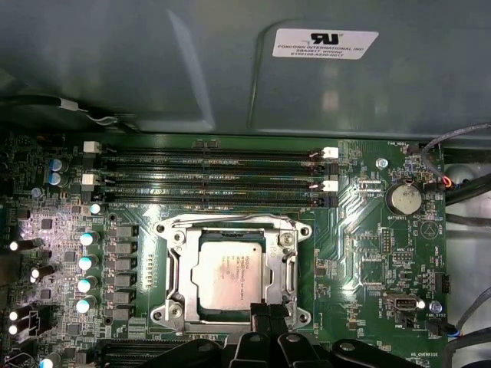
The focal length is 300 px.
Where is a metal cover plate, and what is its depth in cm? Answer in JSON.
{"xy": [227, 272], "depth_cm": 18.9}
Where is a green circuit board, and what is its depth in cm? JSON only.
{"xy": [365, 252], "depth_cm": 20.0}
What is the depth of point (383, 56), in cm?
10.1
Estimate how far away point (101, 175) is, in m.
0.189
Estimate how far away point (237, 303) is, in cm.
18.9
